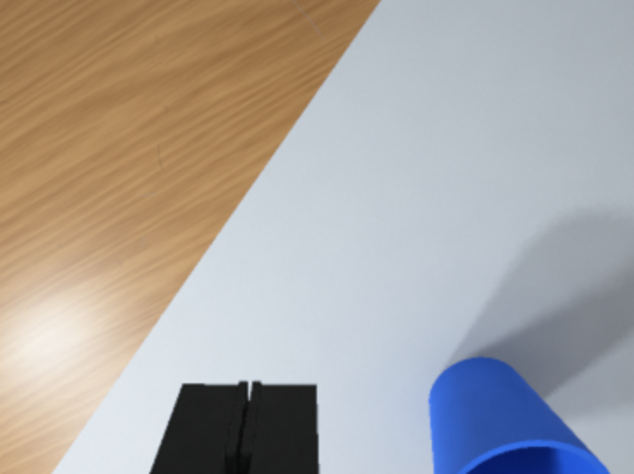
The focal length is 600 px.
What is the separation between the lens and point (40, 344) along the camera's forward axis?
31.2 cm

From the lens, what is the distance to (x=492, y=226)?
291 millimetres

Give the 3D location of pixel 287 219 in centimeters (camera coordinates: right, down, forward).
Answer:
(-1.4, -0.8, 29.0)

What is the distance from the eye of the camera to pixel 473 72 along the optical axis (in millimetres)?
268

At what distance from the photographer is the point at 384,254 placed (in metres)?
0.296

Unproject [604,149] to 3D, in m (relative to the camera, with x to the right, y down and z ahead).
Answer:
(0.133, -0.040, 0.279)

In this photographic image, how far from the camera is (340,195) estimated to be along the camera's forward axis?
0.286m

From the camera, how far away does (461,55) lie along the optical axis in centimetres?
26.6

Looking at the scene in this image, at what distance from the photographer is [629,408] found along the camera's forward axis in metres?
0.326

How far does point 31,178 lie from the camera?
28.3 cm

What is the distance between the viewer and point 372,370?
1.042 feet
